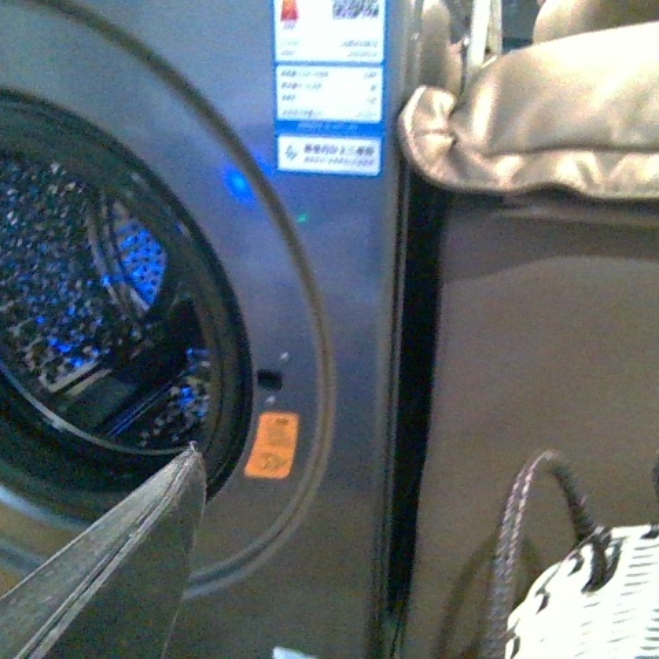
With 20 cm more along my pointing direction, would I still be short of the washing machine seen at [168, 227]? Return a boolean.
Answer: true
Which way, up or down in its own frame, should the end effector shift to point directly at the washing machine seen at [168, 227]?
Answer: down
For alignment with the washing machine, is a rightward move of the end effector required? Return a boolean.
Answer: false
